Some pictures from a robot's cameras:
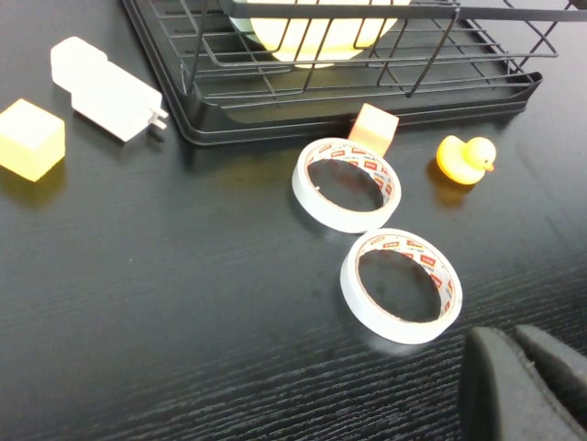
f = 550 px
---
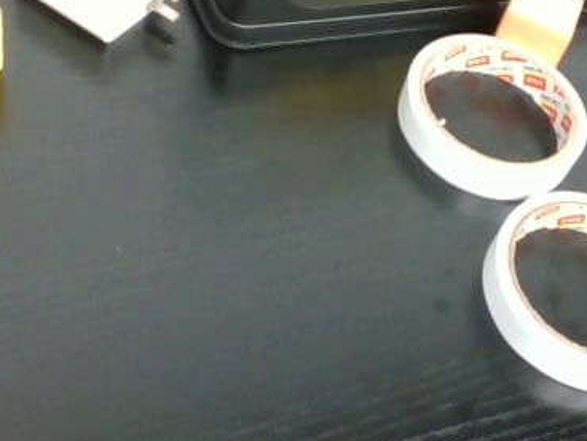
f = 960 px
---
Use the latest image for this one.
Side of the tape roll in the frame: right.
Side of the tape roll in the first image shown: right.
